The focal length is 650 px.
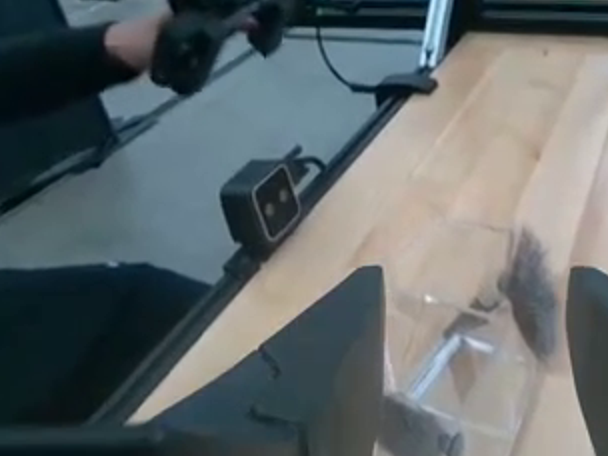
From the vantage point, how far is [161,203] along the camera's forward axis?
220.1cm

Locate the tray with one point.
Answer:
(457, 391)

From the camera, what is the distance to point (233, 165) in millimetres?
2316

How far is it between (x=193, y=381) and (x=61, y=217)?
199.0 cm

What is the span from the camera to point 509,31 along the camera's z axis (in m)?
0.720

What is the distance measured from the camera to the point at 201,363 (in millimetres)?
392

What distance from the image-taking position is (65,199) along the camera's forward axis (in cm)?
234.0

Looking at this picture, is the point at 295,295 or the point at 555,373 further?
the point at 295,295

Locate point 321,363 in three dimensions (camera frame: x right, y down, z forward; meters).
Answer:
(0.002, 0.014, 0.071)

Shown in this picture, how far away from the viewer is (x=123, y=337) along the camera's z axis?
639mm

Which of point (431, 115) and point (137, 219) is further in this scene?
point (137, 219)

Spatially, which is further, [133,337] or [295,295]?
[133,337]

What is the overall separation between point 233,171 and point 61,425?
5.751ft

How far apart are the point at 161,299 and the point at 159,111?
2246 millimetres

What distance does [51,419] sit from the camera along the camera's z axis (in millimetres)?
561

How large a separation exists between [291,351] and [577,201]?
1.351 ft

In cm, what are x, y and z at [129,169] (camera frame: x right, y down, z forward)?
(-60.2, -21.4, 243.5)

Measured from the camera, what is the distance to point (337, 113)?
8.212ft
